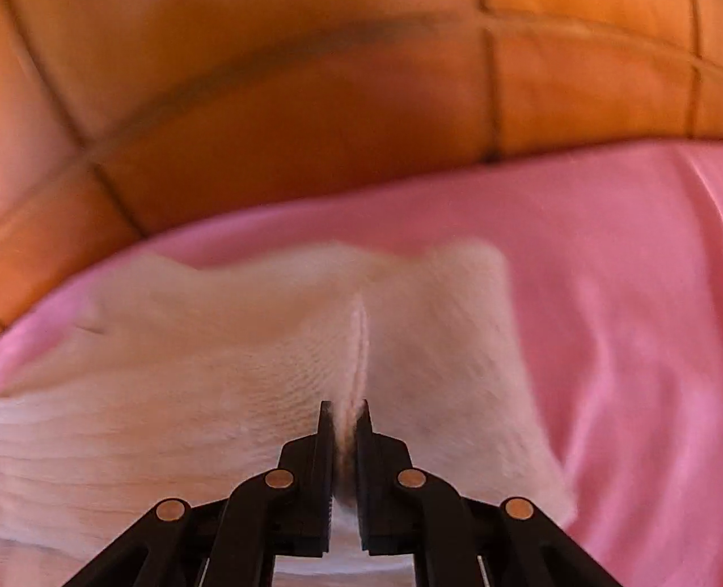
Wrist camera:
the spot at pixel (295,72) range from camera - 9.9 in
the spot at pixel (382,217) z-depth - 10.1 in
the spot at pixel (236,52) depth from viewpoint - 9.0 in
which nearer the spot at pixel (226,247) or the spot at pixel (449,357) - the spot at pixel (449,357)
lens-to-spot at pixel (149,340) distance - 7.5 in
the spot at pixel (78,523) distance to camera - 4.6 in
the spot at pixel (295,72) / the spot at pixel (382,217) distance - 5.9 in
